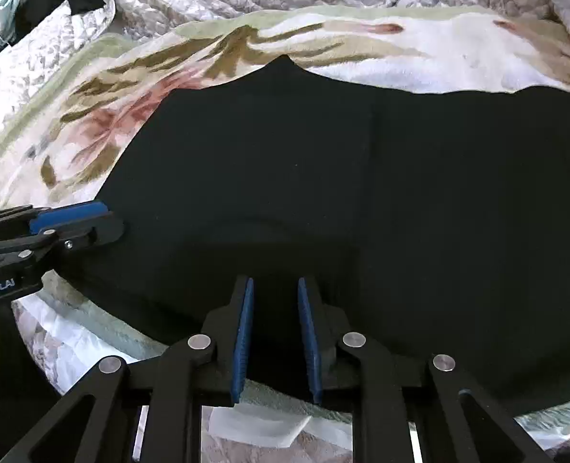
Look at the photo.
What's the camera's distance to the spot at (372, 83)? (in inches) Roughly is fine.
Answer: 9 inches
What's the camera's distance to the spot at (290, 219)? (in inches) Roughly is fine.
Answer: 6 inches
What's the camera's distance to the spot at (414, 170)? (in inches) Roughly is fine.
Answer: 5 inches
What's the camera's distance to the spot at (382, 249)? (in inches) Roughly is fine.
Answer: 5 inches
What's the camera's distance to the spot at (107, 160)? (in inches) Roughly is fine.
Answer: 10 inches
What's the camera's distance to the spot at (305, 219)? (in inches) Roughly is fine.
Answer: 6 inches
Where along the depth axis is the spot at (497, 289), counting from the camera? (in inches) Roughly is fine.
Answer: 4 inches
